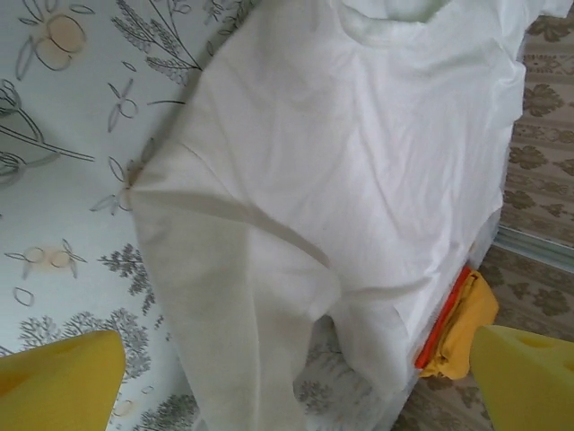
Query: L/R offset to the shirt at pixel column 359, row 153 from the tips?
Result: right 50 millimeters
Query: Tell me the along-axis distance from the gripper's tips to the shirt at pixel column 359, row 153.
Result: 189 millimeters
